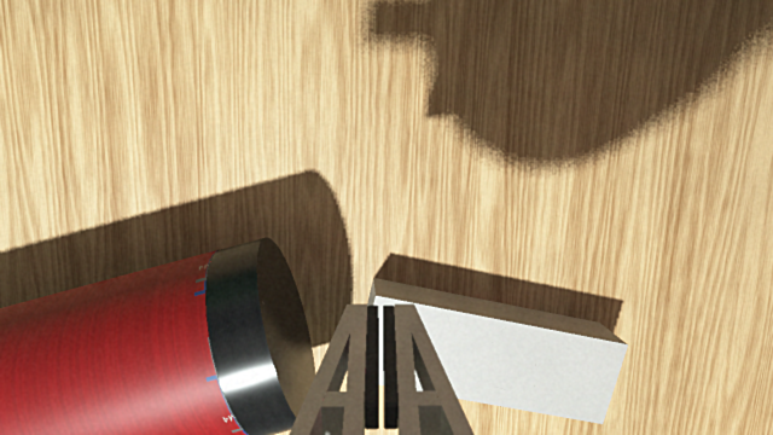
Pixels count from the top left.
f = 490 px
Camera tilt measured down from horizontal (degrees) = 79°
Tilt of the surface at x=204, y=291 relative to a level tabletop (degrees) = 51°
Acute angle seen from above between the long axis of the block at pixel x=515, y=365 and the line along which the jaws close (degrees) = 13°
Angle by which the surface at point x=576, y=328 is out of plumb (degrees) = 0°
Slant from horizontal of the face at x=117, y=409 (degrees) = 2°
